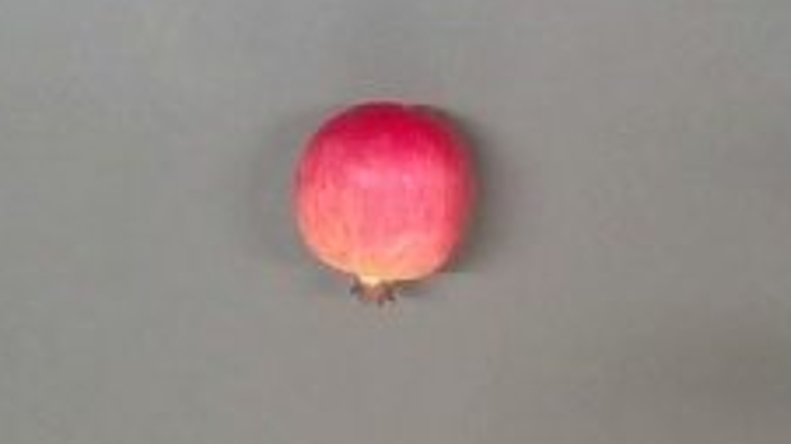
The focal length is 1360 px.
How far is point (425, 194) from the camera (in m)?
0.563
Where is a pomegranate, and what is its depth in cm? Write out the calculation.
Position in the image: (383, 183)
Endpoints: (320, 256), (451, 125)
Span in the image = sqrt((451 - 320)^2 + (256 - 125)^2) = 185 px
Actual span ≈ 7.8 cm
Distance from the camera = focal length * actual span / span in the image = 1360 * 7.8 / 185 = 57.3 cm
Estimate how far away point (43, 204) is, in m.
0.639
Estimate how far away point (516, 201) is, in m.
0.631
